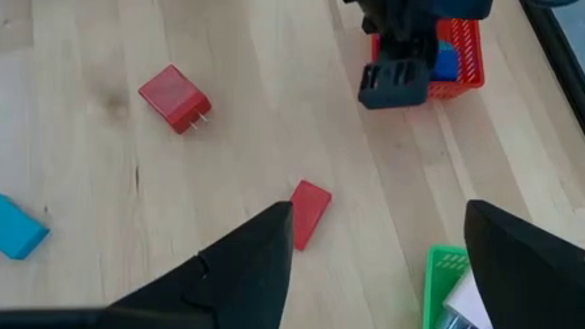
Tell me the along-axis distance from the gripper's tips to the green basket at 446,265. About 23.2 cm, forward only.
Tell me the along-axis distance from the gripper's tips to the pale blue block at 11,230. About 24.0 cm, forward only.
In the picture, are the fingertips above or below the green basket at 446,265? In the picture, the fingertips are above the green basket at 446,265.
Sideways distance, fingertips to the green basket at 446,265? Maybe 8.3 cm right.
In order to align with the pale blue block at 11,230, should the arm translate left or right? For the pale blue block at 11,230, it's left.
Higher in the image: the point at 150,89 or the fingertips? The point at 150,89 is higher in the image.
